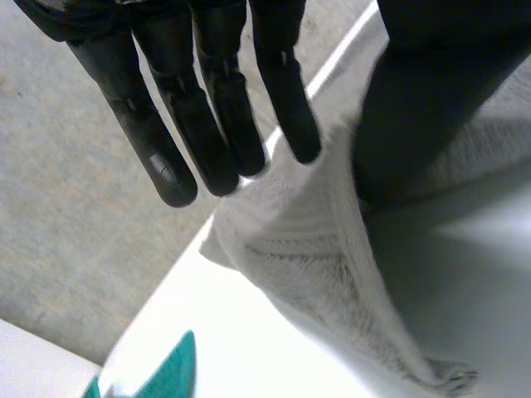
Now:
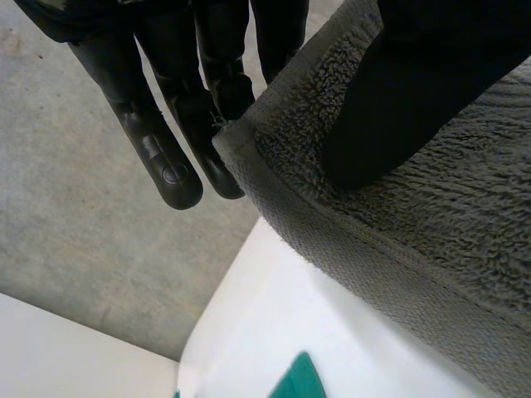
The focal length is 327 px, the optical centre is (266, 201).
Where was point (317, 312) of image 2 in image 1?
[204, 306]
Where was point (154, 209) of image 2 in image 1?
[99, 228]
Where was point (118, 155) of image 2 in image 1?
[74, 180]
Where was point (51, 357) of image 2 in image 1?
out of view
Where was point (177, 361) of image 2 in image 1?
[101, 366]
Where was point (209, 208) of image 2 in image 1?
[147, 231]
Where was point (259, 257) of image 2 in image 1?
[181, 274]
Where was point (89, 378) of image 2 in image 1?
[16, 371]
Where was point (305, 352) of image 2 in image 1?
[190, 332]
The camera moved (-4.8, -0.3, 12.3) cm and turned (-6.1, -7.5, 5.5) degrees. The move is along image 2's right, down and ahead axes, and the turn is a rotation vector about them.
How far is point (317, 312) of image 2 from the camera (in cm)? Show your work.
Match in image 1: (204, 306)
Lens distortion: small
Without the rotation = (204, 306) rotated by (6.1, 7.5, -5.5) degrees = (257, 271)
Parallax in x = 257 - 317 = -60 px
Pixels from centre = 257 - 266 = -9 px
Depth = (focal length * move right - pixels from centre * move ahead) / parallax = (327 * (-4.8) - (-9) * 12.3) / (-60) = (-1569.6 - (-110.7)) / (-60) = -1458.9 / (-60) = 24.3 cm
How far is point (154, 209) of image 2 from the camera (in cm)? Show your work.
Match in image 1: (99, 228)
Lens distortion: small
Without the rotation = (99, 228) rotated by (6.1, 7.5, -5.5) degrees = (152, 206)
Parallax in y = 206 - 209 = -3 px, too small to triangulate
Depth by eye ~ 49.6 cm
